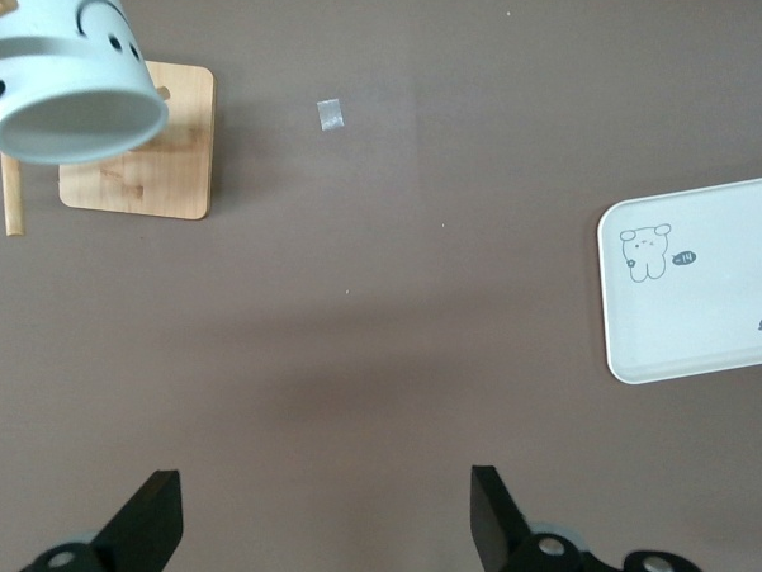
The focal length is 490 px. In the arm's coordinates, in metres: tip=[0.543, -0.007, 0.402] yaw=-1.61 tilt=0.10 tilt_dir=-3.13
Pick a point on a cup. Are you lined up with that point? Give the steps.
Cup: pixel (61, 81)
Going straight down, the gripper lands at: (349, 279)
Gap right in the image ≈ -0.134 m
Gap up in the image ≈ 0.151 m
Image right, in the arm's axes = (cos(yaw), sin(yaw)) = (cos(-1.61), sin(-1.61)) = (-0.039, -0.999)
Image up, in the arm's axes = (-sin(yaw), cos(yaw)) = (0.999, -0.039)
Move = gap right × image right + gap up × image up = -0.134 × (-0.039, -0.999) + 0.151 × (0.999, -0.039) = (0.156, 0.128) m
Target = tip + move = (0.543, -0.007) + (0.156, 0.128) = (0.699, 0.121) m
Length of the move = √(0.156² + 0.128²) = 0.202 m
Lined up (within 0.02 m)? 0.202 ≥ 0.02, so no
